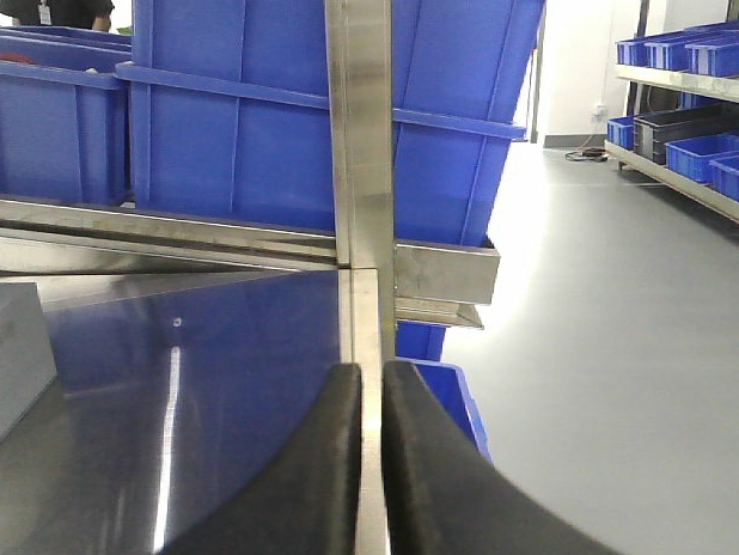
Please tell me the depth of the point at [278, 252] as seen from the camera.
Options: 43.6 in | 68.5 in | 27.7 in
27.7 in
So how far away from us is the point at [409, 148] in this picture?
Options: 27.8 in | 11.5 in | 17.9 in | 43.3 in
27.8 in
Please report the distance between the lens and the point at [299, 282].
Options: 24.5 in | 45.1 in
24.5 in
Please tell me the depth of the point at [132, 124] as seen from the camera.
Options: 13.6 in | 6.7 in | 27.5 in
27.5 in
